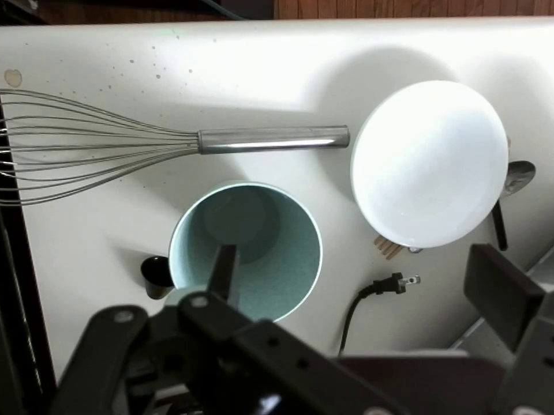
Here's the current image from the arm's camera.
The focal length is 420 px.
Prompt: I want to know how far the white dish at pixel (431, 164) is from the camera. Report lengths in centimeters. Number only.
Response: 36.7

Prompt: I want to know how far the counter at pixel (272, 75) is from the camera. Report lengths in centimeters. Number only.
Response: 34.6

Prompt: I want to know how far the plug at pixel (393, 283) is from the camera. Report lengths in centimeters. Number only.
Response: 39.7

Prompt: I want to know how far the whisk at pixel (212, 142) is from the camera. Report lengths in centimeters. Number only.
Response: 32.2

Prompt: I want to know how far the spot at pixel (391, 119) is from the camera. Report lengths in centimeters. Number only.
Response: 34.9

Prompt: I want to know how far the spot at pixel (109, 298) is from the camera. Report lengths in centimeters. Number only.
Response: 36.9

